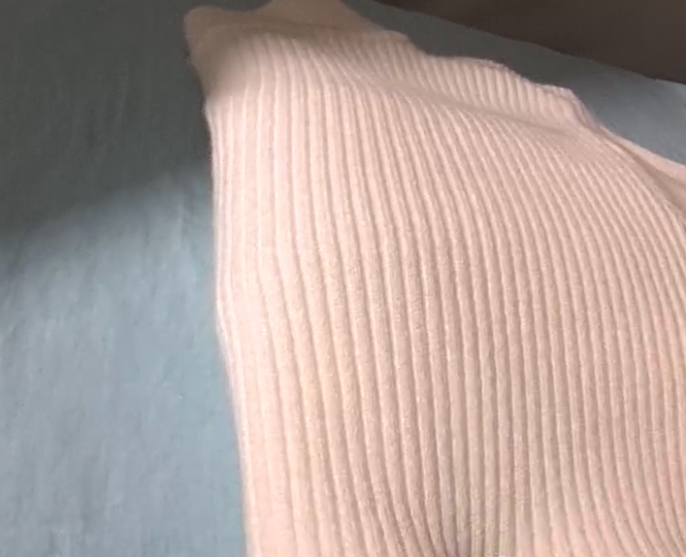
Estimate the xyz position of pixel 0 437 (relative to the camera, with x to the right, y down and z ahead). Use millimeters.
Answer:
(-81, 36, 155)

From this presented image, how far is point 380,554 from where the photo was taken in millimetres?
120

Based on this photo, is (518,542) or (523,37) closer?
(518,542)

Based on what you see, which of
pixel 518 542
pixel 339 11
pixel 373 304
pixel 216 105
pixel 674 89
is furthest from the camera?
pixel 674 89

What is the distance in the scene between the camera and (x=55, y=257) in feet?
0.66

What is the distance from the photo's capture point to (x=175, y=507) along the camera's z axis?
155mm

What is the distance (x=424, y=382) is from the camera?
0.479 ft

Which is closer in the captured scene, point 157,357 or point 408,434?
point 408,434

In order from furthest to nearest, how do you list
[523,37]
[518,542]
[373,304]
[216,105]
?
[523,37]
[216,105]
[373,304]
[518,542]

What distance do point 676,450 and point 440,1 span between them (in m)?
0.45

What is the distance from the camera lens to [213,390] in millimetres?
183

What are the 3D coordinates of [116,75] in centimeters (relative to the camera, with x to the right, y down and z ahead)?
(-9.1, -8.7, 28.1)

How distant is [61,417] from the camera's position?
0.536ft

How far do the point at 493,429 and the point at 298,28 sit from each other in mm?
188

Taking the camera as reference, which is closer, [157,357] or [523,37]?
[157,357]

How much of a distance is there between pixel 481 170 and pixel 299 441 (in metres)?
0.10

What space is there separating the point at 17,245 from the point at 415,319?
12.2cm

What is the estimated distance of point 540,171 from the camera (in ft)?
0.66

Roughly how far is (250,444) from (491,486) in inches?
1.92

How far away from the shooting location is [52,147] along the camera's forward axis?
237mm

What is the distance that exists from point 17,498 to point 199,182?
4.97 inches

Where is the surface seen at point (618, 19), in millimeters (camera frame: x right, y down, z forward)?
(229, -219, 543)

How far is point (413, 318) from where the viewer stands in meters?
0.15
